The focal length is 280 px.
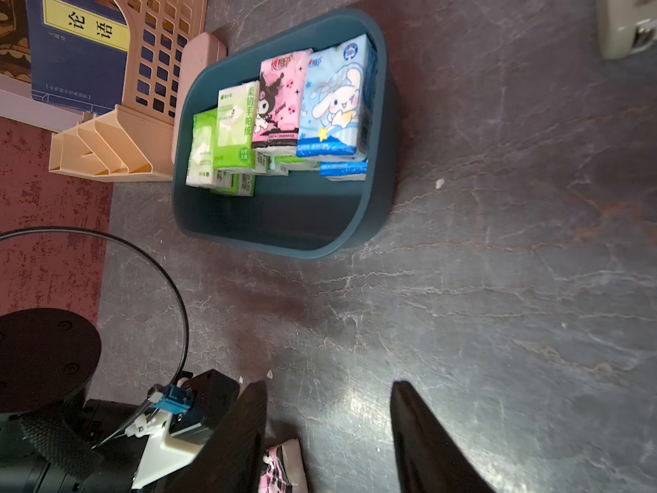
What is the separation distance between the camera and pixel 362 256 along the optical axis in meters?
0.24

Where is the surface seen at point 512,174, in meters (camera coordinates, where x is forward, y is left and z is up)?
(0.184, -0.122, 0.045)

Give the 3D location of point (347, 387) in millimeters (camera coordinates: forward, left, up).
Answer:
(243, -16, -114)

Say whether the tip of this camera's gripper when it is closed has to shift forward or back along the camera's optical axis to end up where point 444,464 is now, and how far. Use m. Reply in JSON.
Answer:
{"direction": "back", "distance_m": 0.033}

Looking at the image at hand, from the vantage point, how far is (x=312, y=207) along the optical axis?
270 millimetres

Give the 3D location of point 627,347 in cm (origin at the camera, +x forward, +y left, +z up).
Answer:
(15.2, -16.1, -5.1)

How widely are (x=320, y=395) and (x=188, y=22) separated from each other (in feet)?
1.61

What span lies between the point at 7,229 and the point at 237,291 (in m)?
0.52

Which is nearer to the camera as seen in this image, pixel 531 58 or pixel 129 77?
pixel 531 58

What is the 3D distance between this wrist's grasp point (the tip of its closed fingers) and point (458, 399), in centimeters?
14.4

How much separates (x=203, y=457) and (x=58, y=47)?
515 mm

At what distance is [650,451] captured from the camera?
0.480ft

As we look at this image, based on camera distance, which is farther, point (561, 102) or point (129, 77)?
point (129, 77)

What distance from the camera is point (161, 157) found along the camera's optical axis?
0.38 m

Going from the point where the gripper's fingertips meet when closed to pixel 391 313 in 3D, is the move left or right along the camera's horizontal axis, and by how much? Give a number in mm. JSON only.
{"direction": "right", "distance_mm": 52}

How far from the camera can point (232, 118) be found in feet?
0.84

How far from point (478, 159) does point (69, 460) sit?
0.31 metres

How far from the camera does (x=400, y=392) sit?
9.3cm

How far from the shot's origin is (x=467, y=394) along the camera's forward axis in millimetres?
193

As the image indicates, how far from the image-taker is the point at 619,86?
158mm

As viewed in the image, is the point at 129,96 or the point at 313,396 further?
the point at 129,96

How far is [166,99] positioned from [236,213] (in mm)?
198

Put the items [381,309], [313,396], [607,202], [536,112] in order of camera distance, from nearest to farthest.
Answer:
[607,202] < [536,112] < [381,309] < [313,396]

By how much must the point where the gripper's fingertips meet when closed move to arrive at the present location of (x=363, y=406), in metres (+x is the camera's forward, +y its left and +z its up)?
(0.138, -0.030, -0.076)

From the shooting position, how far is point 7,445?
0.15 m

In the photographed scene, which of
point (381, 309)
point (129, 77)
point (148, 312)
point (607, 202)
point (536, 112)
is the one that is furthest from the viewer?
point (148, 312)

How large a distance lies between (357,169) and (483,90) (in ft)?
0.33
